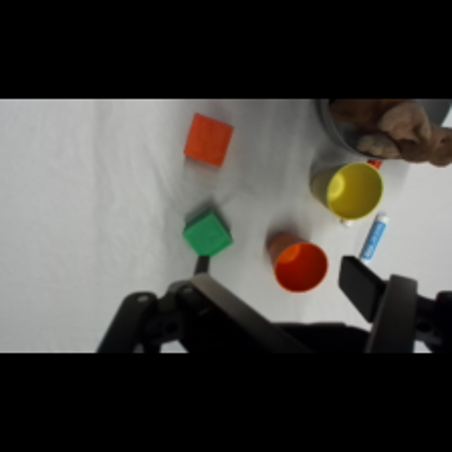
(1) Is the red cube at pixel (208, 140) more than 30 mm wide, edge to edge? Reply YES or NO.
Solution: YES.
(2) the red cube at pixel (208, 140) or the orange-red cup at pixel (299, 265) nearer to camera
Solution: The red cube.
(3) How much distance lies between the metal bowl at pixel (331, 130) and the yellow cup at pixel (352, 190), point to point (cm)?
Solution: 10.7 cm.
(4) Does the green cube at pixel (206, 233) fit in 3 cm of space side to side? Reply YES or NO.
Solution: NO.
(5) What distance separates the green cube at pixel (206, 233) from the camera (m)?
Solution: 0.365 m.
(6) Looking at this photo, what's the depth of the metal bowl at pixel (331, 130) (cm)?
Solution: 34.6 cm.
